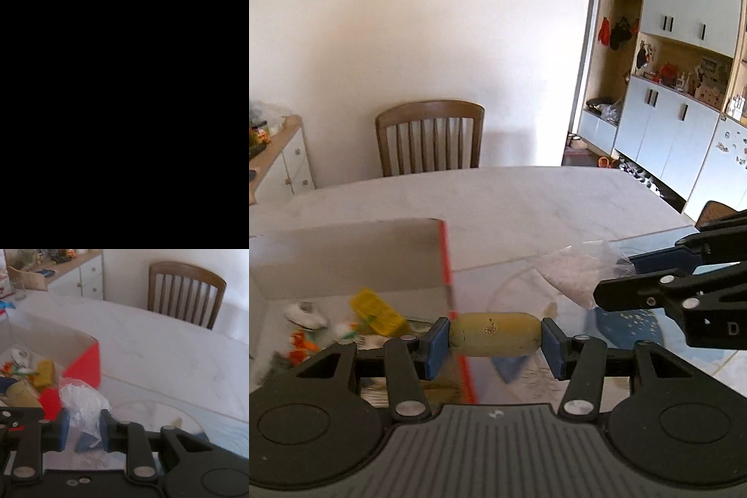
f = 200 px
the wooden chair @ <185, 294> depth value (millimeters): 1079
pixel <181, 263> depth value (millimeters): 972
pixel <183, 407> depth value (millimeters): 385
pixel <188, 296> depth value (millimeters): 1080
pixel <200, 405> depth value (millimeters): 389
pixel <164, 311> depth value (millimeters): 1183
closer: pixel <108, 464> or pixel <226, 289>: pixel <108, 464>
